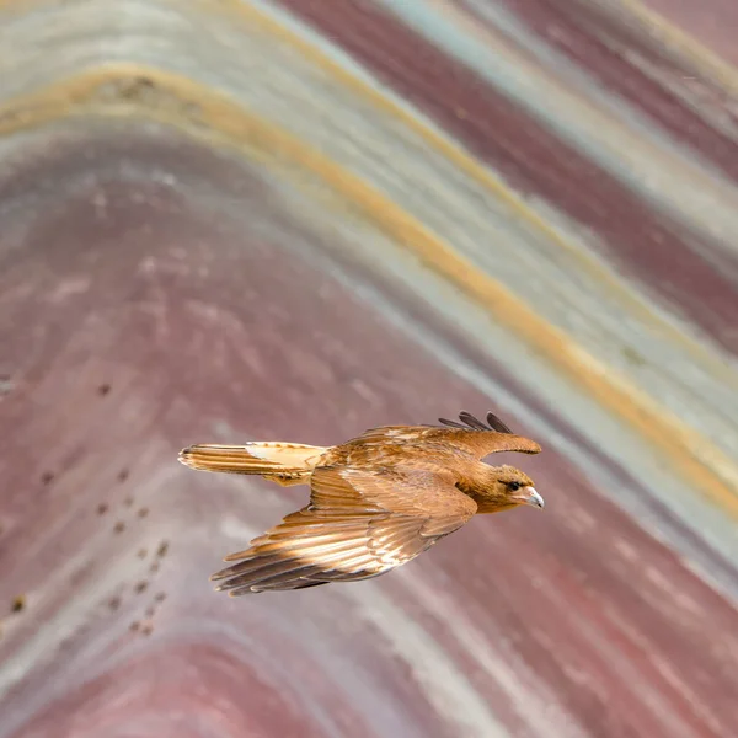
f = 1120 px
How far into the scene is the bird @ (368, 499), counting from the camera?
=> 146.9 cm.
